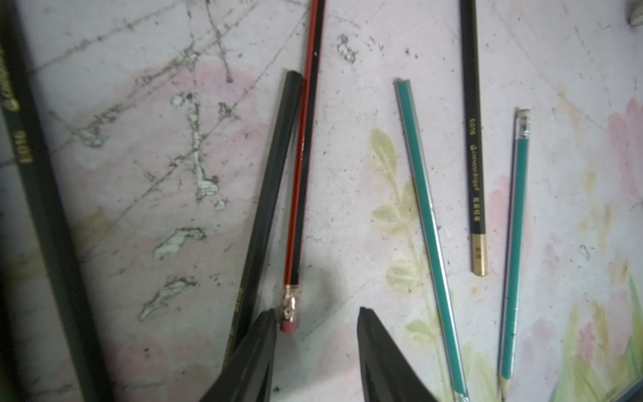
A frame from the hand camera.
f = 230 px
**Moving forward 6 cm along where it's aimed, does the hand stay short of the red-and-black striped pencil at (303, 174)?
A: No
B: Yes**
A

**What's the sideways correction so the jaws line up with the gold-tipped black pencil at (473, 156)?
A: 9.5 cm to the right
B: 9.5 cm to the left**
A

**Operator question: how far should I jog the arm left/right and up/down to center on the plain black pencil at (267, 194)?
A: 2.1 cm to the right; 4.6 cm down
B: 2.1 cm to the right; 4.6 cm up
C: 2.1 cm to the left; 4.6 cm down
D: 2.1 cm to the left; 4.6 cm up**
D

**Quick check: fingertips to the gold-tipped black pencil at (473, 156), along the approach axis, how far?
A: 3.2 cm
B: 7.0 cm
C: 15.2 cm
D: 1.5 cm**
B

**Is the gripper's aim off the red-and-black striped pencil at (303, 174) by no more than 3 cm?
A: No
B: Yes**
A

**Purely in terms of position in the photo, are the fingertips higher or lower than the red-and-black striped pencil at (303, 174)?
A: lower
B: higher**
A

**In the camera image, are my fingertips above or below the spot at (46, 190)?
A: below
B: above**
A

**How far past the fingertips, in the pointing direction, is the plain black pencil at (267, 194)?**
2.2 cm

